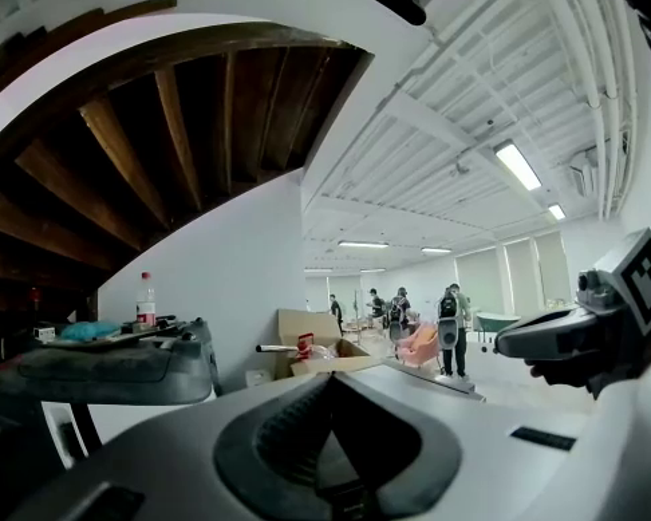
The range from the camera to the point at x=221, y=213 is 157.4 cm.
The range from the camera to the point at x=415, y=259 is 562.1 cm.
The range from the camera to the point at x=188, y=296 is 135.7 cm.
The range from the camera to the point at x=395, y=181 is 250.8 cm.
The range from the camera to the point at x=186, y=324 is 96.0 cm.
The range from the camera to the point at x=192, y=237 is 143.7 cm.
